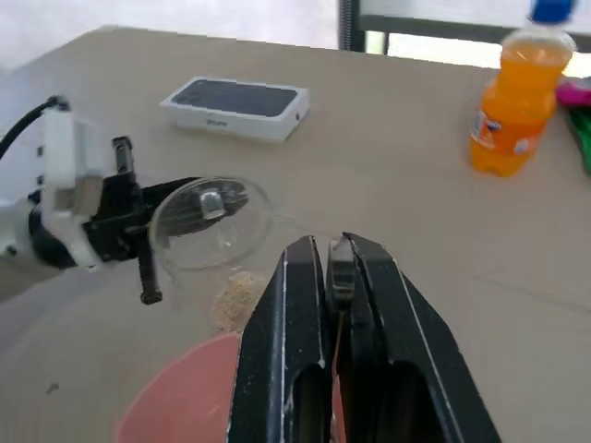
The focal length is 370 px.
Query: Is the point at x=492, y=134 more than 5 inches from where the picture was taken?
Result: yes
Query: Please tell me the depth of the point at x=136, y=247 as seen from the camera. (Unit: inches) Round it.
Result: 9 inches
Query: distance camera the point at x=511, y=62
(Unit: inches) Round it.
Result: 12 inches
